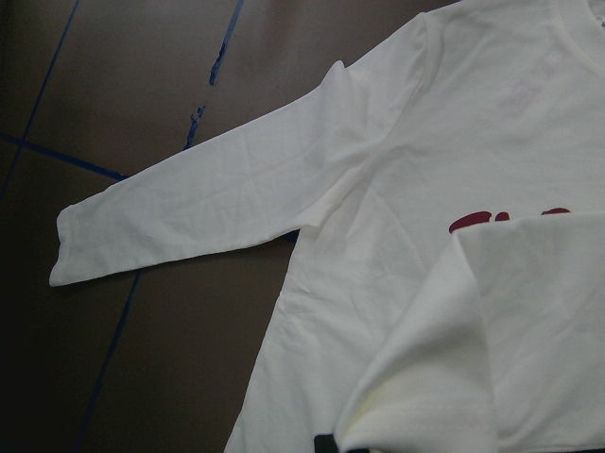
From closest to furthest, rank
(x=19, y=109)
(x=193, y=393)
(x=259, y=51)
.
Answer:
(x=193, y=393), (x=259, y=51), (x=19, y=109)

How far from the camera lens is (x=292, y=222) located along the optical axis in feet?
1.370

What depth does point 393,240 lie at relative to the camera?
373 mm

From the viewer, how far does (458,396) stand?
0.211 meters

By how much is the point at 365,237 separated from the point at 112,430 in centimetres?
36.3

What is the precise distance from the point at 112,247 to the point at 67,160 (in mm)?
197

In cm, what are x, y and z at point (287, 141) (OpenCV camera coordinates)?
(-1.7, -8.8, 45.7)

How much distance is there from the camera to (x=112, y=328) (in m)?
0.527

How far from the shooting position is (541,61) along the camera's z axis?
34.6 centimetres

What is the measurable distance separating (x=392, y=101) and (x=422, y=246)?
0.463 feet

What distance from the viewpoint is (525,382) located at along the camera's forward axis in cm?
27.7

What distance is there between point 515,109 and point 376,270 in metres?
0.171

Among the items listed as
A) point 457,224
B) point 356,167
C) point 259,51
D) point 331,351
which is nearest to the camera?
point 457,224

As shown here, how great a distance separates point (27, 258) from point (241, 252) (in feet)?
1.327

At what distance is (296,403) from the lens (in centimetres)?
38.4

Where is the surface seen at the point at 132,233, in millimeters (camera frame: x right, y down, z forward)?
(-213, 11, 546)

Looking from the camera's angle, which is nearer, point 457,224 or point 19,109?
point 457,224

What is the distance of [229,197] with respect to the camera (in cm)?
47.9

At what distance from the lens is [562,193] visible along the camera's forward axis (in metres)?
0.317

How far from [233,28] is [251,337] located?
372mm

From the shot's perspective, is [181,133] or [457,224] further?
[181,133]

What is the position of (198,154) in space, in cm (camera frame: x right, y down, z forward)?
(-12.6, -8.4, 52.0)

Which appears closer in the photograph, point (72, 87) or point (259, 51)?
point (259, 51)
